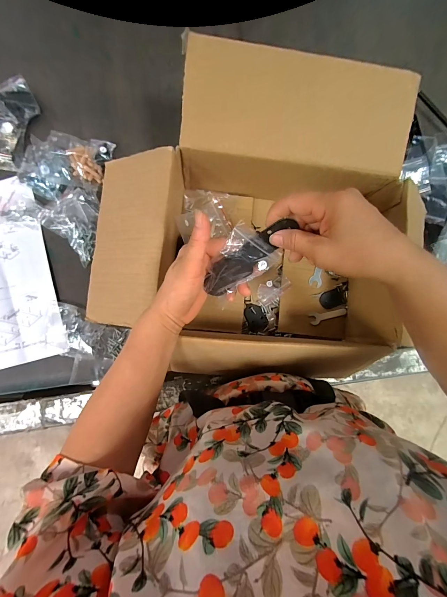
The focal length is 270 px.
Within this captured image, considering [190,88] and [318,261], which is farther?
[190,88]

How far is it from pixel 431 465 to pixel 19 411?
0.532m

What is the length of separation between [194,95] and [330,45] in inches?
15.97

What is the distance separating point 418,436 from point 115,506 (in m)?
1.639

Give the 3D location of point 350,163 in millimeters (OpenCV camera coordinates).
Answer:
(171, -182, 369)

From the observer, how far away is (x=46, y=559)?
0.183 metres

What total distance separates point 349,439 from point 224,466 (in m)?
0.098

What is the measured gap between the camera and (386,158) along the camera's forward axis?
1.204 feet

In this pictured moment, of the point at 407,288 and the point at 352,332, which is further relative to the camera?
the point at 352,332

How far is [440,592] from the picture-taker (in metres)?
0.129

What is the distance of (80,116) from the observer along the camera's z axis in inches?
18.78

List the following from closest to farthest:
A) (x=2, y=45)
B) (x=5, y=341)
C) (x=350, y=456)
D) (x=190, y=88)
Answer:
(x=350, y=456)
(x=190, y=88)
(x=5, y=341)
(x=2, y=45)

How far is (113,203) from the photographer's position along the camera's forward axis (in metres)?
0.379

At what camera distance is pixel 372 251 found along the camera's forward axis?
0.216 meters

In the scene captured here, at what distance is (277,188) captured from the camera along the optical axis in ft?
1.408

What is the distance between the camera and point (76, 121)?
47.4 cm

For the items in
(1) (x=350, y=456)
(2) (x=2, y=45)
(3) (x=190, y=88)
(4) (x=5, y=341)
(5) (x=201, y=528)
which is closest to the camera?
(5) (x=201, y=528)

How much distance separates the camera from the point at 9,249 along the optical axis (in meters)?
0.443

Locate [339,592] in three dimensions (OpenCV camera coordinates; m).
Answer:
(0.059, 0.151, 0.140)

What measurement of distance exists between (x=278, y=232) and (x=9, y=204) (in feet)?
1.457

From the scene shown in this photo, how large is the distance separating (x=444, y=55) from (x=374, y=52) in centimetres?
14.1

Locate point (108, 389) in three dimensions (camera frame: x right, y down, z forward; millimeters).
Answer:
(-117, 92, 277)

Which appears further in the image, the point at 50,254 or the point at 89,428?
the point at 50,254
